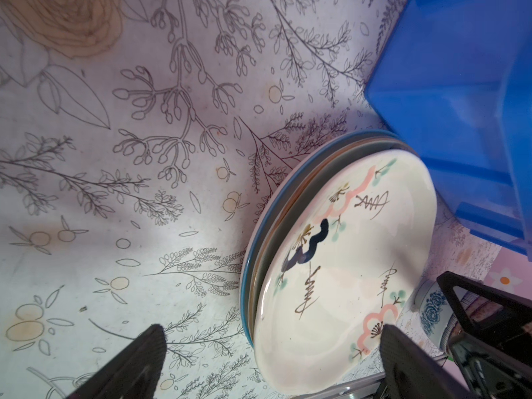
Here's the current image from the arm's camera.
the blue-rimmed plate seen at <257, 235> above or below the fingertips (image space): Above.
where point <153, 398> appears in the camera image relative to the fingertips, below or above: Below.
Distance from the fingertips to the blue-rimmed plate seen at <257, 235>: 55 millimeters.
